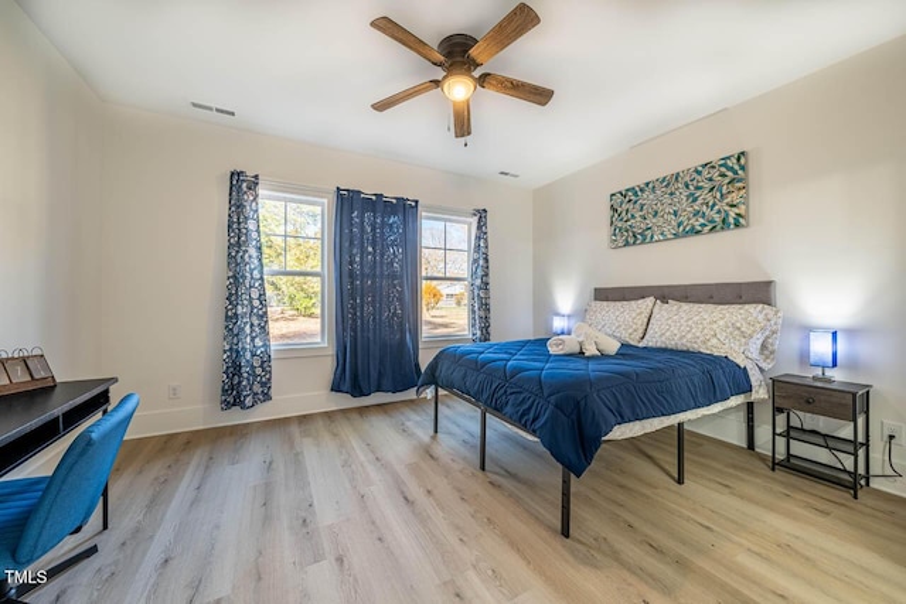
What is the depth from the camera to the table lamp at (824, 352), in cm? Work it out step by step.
Opposite edges: (823, 329), (823, 381)
True span across the view: about 33.7 cm
Apparent span = 381 - 329 = 52 px
Focal length: about 350 px
Depth = focal length * true span / apparent span = 350 * 33.7 / 52 = 226.8 cm
